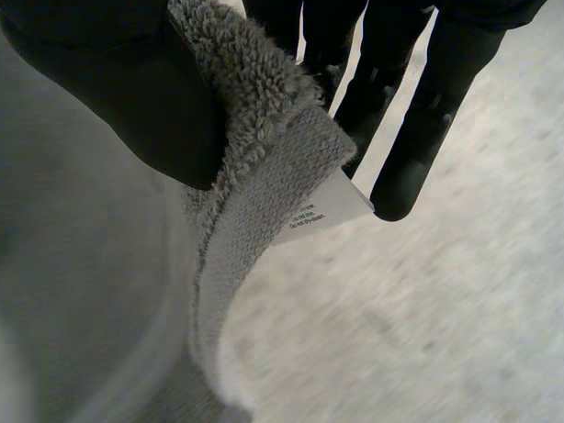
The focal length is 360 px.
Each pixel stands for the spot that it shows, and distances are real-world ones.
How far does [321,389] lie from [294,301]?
120 millimetres

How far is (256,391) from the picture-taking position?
0.47m

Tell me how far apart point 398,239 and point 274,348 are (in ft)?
0.85

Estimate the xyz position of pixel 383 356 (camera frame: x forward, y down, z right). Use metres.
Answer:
(0.498, 0.200, 0.140)

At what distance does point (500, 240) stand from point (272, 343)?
41.1cm

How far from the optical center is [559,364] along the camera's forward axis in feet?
1.70

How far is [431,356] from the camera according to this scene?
0.50 meters

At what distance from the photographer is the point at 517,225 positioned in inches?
24.21

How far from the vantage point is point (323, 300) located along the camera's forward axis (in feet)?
1.73

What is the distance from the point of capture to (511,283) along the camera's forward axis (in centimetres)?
56.7

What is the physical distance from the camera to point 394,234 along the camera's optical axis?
1.919 ft

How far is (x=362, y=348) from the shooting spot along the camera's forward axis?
501mm

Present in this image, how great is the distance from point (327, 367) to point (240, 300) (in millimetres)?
150

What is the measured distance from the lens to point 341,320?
1.691ft

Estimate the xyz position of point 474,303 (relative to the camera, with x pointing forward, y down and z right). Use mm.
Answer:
(546, 139, 291)

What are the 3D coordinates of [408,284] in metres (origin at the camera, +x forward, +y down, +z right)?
(0.547, 0.111, 0.191)

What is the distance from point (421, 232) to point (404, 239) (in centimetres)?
3.4

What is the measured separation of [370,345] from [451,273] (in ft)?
0.58
